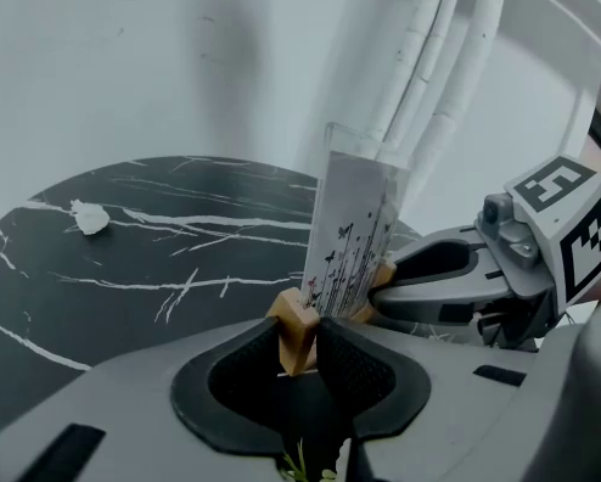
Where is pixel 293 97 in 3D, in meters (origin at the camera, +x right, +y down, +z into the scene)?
(-0.018, -0.468, 0.504)

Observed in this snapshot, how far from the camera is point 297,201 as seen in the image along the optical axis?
31.0 centimetres

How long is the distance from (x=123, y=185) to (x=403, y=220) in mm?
741

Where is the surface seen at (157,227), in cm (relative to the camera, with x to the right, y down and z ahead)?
(-15.5, -1.4, 16.8)

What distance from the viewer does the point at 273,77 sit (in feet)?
1.275

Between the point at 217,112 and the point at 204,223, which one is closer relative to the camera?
the point at 204,223

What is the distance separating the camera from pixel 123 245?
0.135m

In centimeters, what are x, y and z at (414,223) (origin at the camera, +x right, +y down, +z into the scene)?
(44.2, -6.4, 65.2)

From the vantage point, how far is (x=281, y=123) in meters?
0.538

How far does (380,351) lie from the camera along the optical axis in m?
0.069

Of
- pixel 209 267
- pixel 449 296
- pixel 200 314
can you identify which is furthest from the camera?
pixel 209 267

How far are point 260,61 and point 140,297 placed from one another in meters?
0.533

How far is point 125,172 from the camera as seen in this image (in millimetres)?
217

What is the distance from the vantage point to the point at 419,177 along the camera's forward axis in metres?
0.488

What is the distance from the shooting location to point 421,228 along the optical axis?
2.177 ft

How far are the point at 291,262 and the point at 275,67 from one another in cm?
52.0

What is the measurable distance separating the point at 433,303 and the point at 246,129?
1.756 feet

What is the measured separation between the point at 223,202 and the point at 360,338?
0.231 m

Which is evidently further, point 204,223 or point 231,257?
point 204,223

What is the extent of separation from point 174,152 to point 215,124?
4.63 inches

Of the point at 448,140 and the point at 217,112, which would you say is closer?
the point at 217,112

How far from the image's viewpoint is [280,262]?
7.55 inches

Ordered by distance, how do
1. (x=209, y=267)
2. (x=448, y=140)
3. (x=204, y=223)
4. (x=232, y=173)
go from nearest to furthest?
(x=209, y=267) < (x=204, y=223) < (x=232, y=173) < (x=448, y=140)
